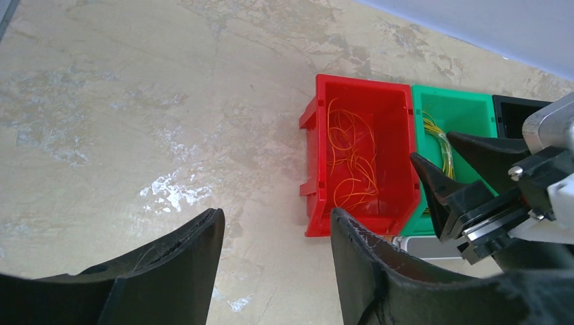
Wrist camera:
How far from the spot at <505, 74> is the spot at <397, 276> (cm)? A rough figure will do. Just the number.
59
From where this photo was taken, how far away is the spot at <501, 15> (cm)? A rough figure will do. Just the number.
44
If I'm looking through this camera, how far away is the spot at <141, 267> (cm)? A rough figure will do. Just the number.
7
